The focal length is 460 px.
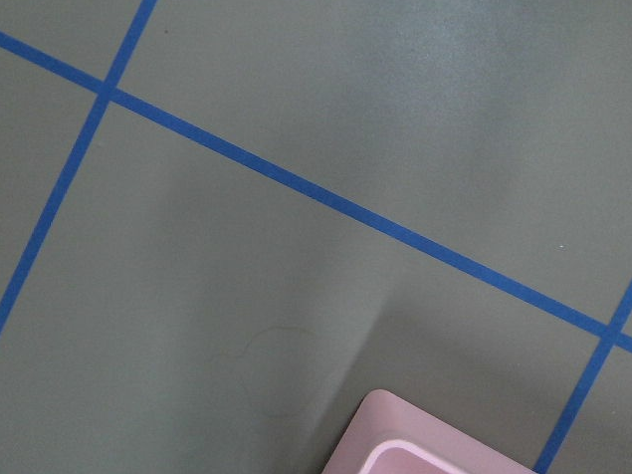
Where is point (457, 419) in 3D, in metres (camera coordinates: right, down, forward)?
(0.102, 0.132, 0.332)

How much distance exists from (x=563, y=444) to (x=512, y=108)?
0.798 ft

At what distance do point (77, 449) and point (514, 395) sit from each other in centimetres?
32.4

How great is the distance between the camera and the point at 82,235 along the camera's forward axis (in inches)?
13.29

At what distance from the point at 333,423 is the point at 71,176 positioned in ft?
0.864

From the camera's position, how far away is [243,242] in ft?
1.095

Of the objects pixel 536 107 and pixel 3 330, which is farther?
pixel 3 330

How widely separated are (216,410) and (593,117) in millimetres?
342

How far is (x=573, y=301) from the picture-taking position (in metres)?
0.326

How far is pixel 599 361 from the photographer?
32.7cm

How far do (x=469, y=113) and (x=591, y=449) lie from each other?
10.10 inches

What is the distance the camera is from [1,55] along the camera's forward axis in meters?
0.335

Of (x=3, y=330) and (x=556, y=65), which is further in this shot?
(x=3, y=330)

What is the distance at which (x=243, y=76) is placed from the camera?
12.95 inches

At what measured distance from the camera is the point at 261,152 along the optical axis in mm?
331

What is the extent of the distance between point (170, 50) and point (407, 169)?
0.625 feet

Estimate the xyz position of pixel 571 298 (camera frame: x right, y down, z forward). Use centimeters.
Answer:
(18.2, 4.3, 32.6)

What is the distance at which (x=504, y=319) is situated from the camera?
1.078ft

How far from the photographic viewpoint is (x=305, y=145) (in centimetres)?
32.9

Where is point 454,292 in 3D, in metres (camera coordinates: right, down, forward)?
(0.099, 0.040, 0.329)
